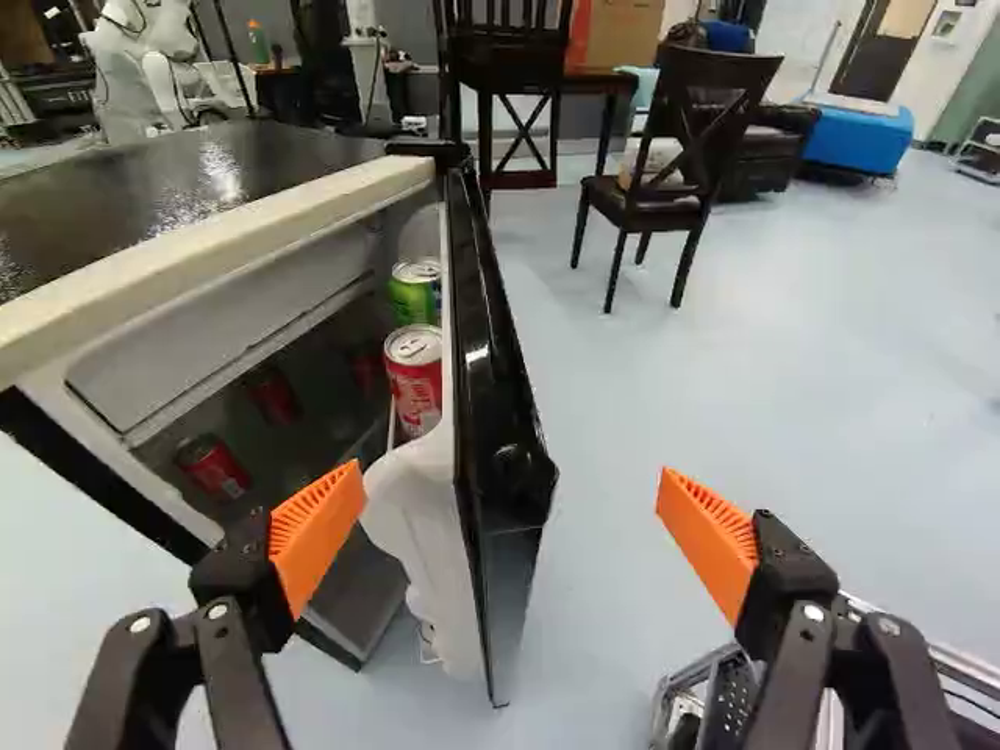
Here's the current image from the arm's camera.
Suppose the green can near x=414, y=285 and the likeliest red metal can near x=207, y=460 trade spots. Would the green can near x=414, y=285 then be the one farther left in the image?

yes

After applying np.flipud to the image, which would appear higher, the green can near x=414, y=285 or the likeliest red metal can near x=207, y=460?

the likeliest red metal can

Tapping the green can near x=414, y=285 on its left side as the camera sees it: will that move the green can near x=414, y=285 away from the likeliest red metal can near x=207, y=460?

yes

